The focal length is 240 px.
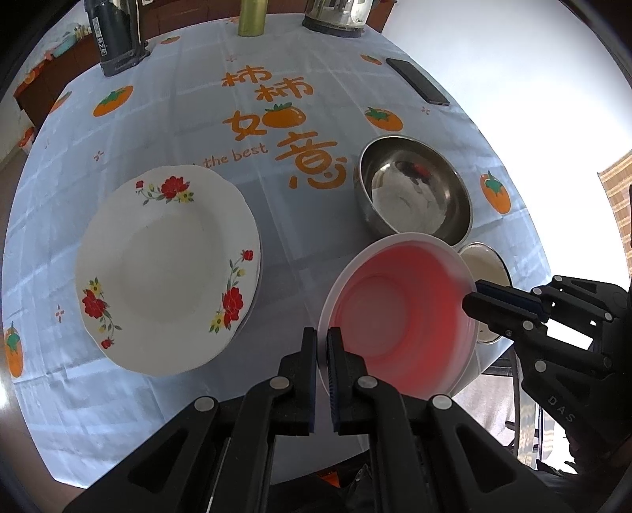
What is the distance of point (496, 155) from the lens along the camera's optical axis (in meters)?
0.355

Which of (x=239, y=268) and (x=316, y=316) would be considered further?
(x=316, y=316)

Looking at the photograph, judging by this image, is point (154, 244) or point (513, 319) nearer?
point (513, 319)

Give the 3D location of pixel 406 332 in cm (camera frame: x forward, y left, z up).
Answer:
(17.8, -6.9, -4.7)

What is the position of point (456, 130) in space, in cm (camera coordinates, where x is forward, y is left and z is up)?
(34.0, -25.6, 26.2)

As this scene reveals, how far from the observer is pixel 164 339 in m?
0.162

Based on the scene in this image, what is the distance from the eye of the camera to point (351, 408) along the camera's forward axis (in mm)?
71

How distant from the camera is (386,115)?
0.996ft

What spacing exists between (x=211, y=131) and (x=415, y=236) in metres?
0.264

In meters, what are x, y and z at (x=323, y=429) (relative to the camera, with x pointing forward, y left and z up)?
(0.188, -0.005, -0.144)

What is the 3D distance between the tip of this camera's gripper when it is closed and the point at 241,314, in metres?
0.060

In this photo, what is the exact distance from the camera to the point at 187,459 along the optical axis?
0.137ft

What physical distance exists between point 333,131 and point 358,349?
256mm

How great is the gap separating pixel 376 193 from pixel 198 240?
0.173 m

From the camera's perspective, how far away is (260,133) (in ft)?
0.823

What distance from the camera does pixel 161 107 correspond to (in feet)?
0.782

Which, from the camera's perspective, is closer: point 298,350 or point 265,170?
point 298,350

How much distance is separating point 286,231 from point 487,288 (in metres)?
0.178

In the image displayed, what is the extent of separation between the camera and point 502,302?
11.6 cm

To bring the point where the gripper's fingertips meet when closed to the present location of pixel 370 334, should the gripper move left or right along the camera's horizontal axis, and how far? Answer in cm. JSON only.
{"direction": "right", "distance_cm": 3.9}

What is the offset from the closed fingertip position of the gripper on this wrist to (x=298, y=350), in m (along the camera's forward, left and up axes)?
(0.072, 0.017, -0.033)

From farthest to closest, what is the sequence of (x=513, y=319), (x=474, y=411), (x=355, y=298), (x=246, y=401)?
(x=474, y=411) > (x=355, y=298) > (x=513, y=319) > (x=246, y=401)

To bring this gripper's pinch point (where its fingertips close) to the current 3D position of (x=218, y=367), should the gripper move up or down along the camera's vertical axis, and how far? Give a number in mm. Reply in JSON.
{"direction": "down", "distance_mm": 48}

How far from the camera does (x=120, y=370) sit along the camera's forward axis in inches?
6.37

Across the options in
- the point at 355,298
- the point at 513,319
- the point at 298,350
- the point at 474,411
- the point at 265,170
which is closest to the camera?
the point at 513,319

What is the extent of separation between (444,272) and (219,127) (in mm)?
291

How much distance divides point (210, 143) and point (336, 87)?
22.1 cm
